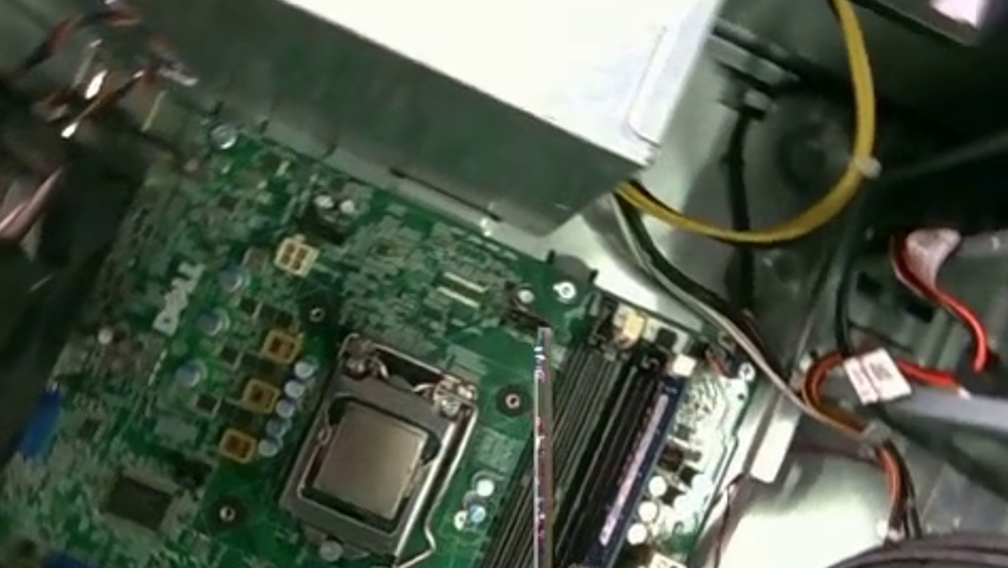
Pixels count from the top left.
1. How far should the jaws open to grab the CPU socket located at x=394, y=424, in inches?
2.0 inches
